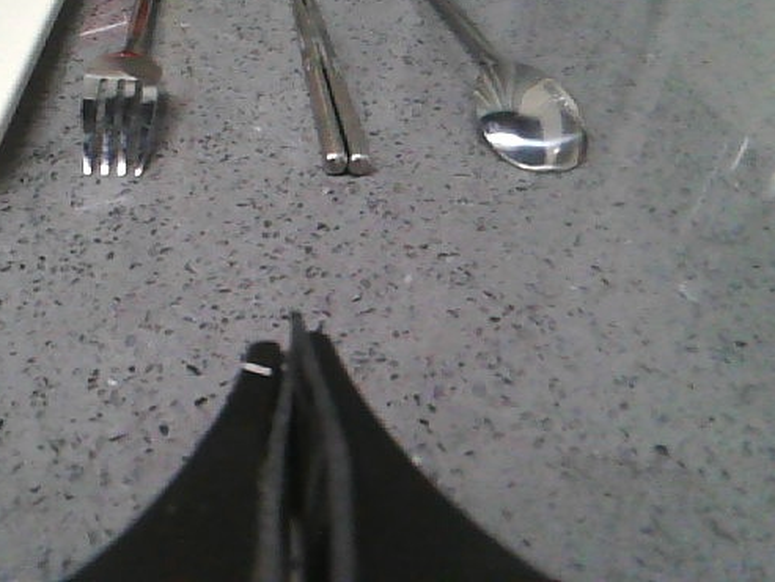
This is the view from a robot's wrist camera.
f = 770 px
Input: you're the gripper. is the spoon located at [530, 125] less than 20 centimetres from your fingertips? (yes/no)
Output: Yes.
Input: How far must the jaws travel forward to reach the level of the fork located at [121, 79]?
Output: 139 millimetres.
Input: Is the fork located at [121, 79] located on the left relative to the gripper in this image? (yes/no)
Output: Yes.
